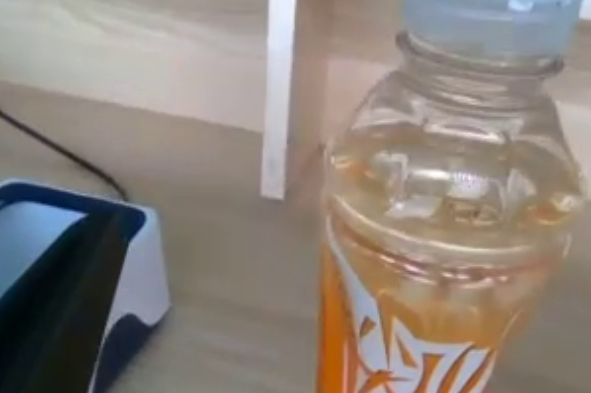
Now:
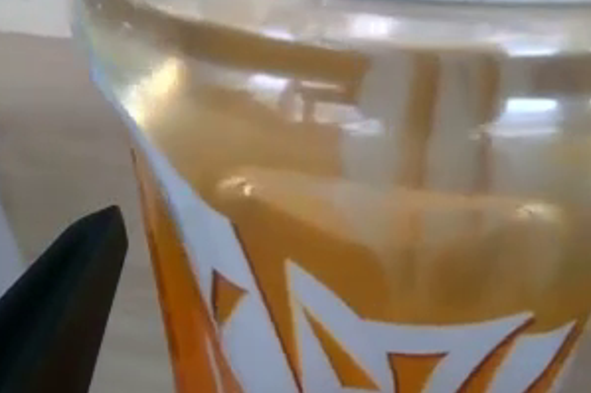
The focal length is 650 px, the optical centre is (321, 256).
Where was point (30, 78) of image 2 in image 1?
[151, 149]
